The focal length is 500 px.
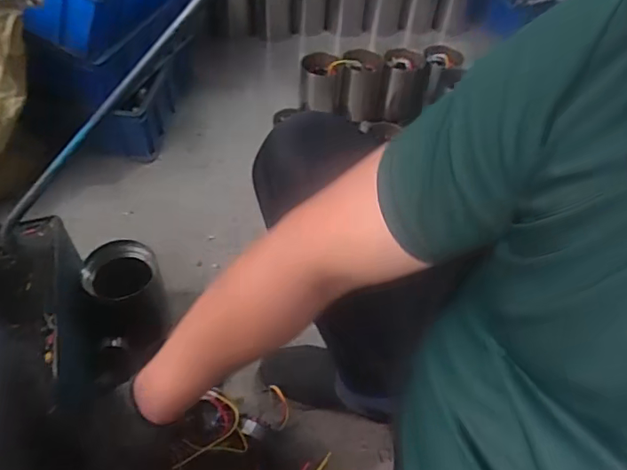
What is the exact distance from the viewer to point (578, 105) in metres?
0.245

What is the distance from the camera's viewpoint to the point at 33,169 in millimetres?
1288

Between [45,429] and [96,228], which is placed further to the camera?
[96,228]

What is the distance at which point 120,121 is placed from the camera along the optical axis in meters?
1.138

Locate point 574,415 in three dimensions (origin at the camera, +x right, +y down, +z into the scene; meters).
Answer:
(0.144, 0.100, 0.277)

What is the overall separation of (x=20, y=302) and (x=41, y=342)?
0.077 metres

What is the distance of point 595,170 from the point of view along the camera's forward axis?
0.794 ft

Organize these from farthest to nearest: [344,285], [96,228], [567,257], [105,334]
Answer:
[96,228], [105,334], [344,285], [567,257]

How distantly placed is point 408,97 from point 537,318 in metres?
0.971

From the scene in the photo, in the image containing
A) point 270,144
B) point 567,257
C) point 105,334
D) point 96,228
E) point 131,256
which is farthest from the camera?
point 96,228

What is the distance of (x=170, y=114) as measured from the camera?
1.362m

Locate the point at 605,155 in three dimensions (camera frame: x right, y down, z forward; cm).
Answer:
(13.9, -3.8, 23.8)

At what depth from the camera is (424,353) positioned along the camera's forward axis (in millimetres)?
408

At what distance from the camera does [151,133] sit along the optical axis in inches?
50.30

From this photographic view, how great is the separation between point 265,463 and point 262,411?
0.100m

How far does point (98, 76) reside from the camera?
1042 mm

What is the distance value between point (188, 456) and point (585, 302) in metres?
0.580

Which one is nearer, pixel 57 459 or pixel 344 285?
pixel 344 285

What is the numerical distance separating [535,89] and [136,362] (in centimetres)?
75.2

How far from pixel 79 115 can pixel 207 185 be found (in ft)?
1.049

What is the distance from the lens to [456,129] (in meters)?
0.317

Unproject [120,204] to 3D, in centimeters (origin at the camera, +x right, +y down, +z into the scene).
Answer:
(-44.1, -7.0, 114.4)

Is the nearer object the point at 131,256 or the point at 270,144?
the point at 270,144
